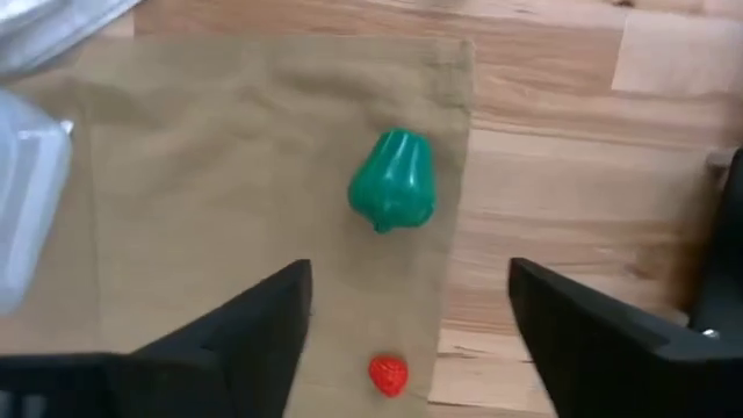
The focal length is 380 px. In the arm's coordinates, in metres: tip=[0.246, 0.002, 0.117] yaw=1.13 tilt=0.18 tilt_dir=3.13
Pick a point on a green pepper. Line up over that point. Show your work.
Green pepper: at (394, 179)
Where the gripper would land: (412, 208)
Error right in the image ≈ -0.009 m
Error up in the image ≈ 0.015 m
Image right, in the arm's axes = (cos(yaw), sin(yaw)) = (cos(1.13), sin(1.13)) = (0.427, 0.904)
Image up, in the arm's axes = (-sin(yaw), cos(yaw)) = (-0.904, 0.427)
Move = error right × image right + error up × image up = -0.009 × (0.427, 0.904) + 0.015 × (-0.904, 0.427) = (-0.017, -0.002) m
Target = tip + move = (0.246, 0.002) + (-0.017, -0.002) = (0.229, 0.000) m
Length of the move = √((-0.017)² + (-0.002)²) = 0.017 m
Lined up before moving (within 0.02 m)? 0.017 < 0.02, so yes
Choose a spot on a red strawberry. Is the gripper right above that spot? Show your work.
Red strawberry: at (389, 374)
Where the gripper would land: (412, 208)
Error right in the image ≈ -0.012 m
Error up in the image ≈ -0.122 m
Image right, in the arm's axes = (cos(yaw), sin(yaw)) = (cos(1.13), sin(1.13)) = (0.427, 0.904)
Image up, in the arm's axes = (-sin(yaw), cos(yaw)) = (-0.904, 0.427)
Move = error right × image right + error up × image up = -0.012 × (0.427, 0.904) + (-0.122) × (-0.904, 0.427) = (0.105, -0.063) m
Target = tip + move = (0.246, 0.002) + (0.105, -0.063) = (0.351, -0.061) m
Length of the move = √(0.105² + (-0.063)²) = 0.122 m
Lined up (within 0.02 m)? 0.122 ≥ 0.02, so no
